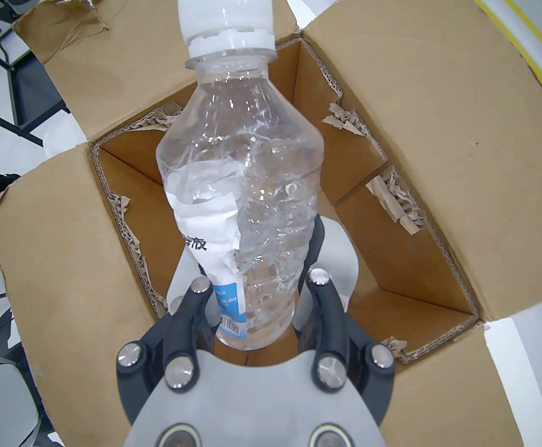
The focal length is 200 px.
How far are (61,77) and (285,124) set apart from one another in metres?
0.243

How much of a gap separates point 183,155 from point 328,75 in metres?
0.189

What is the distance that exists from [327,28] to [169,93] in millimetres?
162

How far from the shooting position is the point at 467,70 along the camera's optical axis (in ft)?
0.470

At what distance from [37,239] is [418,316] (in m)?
0.373

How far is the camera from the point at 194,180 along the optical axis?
0.069 metres

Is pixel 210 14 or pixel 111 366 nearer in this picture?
pixel 210 14

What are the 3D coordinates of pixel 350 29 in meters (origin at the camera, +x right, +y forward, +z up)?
(0.081, 0.172, 0.181)

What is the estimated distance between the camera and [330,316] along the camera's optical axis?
0.071 m

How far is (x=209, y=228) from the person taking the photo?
7.3 cm

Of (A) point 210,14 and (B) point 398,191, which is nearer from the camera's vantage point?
(A) point 210,14

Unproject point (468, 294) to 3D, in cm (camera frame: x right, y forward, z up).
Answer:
(16.6, 15.3, -5.5)

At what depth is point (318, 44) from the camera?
0.182 meters

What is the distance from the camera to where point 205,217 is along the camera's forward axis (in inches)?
2.81

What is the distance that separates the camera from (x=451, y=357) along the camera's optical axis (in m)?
0.148

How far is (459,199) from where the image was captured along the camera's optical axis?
151mm

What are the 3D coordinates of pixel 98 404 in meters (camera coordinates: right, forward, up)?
(-0.133, 0.156, -0.144)

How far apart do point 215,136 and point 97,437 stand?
0.815ft

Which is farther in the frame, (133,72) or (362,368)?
(133,72)

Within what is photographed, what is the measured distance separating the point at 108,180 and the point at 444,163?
0.295 metres

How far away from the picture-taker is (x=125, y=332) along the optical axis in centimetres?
16.5
